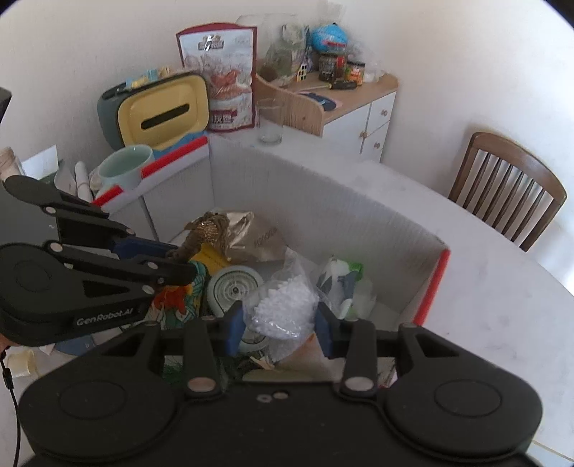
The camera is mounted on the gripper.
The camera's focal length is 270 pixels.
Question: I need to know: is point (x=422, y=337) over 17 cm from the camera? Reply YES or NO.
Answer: NO

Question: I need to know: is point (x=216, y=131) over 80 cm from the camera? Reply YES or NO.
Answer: NO

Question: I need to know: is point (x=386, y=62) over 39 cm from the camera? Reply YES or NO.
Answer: YES

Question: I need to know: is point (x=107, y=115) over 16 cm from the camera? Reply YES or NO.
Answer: YES

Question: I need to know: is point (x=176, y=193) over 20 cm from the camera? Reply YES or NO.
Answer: YES

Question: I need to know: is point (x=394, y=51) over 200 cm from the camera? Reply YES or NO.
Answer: NO

